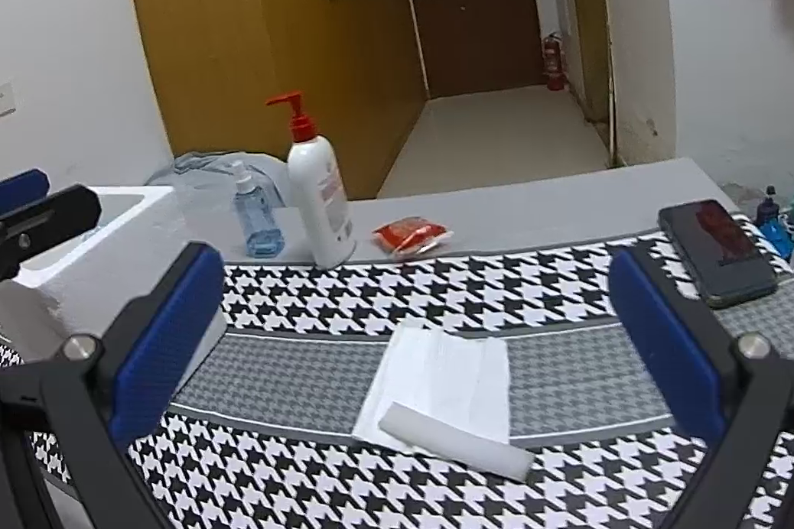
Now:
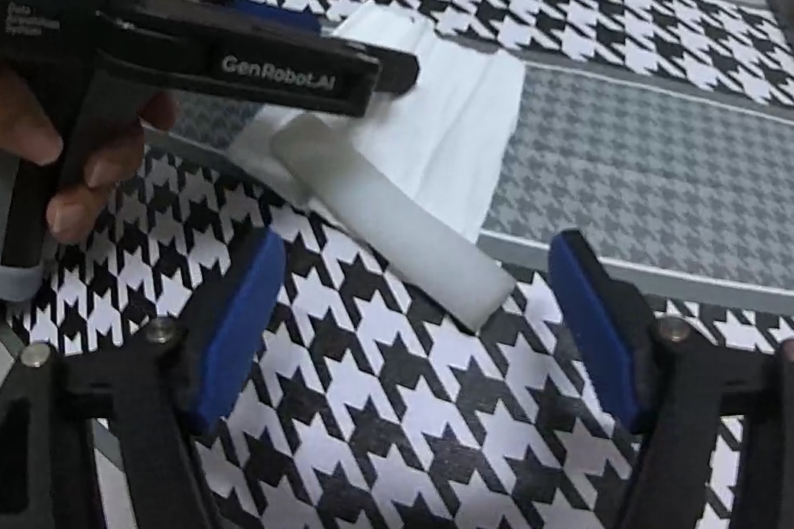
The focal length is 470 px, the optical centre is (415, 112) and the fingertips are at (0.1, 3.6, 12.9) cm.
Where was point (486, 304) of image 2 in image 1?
[524, 468]
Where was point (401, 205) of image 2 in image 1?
[464, 436]
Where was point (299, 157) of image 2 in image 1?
[398, 428]
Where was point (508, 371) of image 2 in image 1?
[545, 493]
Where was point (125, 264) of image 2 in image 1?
[307, 507]
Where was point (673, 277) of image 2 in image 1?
[616, 427]
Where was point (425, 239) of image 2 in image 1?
[483, 449]
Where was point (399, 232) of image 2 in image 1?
[468, 449]
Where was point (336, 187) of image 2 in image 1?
[426, 438]
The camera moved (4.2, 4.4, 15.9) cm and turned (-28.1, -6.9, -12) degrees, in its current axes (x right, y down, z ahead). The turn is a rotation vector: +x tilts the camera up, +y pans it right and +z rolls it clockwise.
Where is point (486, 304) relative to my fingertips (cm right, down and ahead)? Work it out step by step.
Same point in image 1: (524, 468)
Lens distortion: too large to triangulate
Depth by eye ≈ 13.2 cm
Right of the camera ≈ 2.2 cm
Down from the camera ≈ 5.8 cm
From the fingertips = (right, down, depth) - fingertips = (2.2, 5.8, 13.2) - (0.1, 3.6, 12.9) = (2.1, 2.2, 0.3) cm
Would closing now pinch that exact spot? no
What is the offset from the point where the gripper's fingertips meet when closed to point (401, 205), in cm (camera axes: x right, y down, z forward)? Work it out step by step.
Same point in image 1: (464, 436)
Lens distortion: too large to triangulate
Depth by eye ≈ 16.0 cm
Right of the camera = (x - centre x) × depth / focal length = (401 - 415) × 16.0 / 470 = -0.5 cm
Down from the camera = (y - centre y) × depth / focal length = (205 - 112) × 16.0 / 470 = 3.2 cm
From the fingertips = (right, down, depth) - fingertips = (-0.5, 3.2, 16.0) - (0.1, 3.6, 12.9) = (-0.6, -0.4, 3.1) cm
Would closing now pinch that exact spot? no
